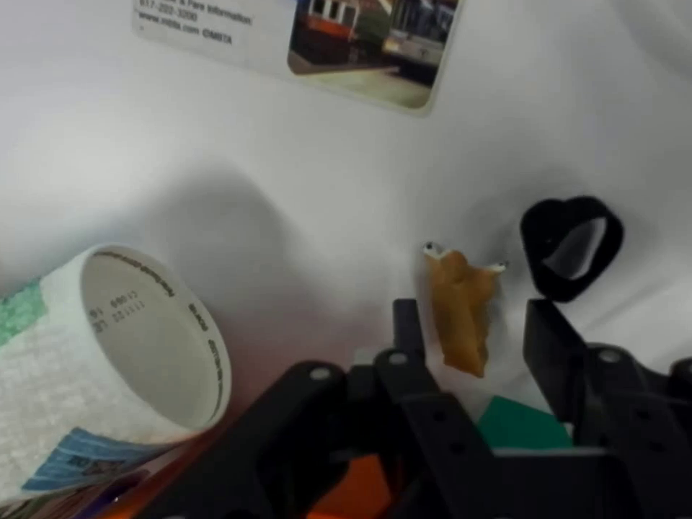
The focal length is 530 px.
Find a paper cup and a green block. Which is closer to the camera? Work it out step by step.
Paper cup: pixel (58, 367), depth: about 12.7 cm
Green block: pixel (522, 424), depth: about 18.8 cm
Comparison: 12.7 < 18.8
Closer: paper cup
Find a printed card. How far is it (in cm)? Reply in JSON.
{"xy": [376, 42], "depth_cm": 14.7}
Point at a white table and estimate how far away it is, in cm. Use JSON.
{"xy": [317, 180], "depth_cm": 16.4}
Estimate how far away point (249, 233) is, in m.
0.173
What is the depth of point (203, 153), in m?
0.162
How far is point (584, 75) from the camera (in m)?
0.148
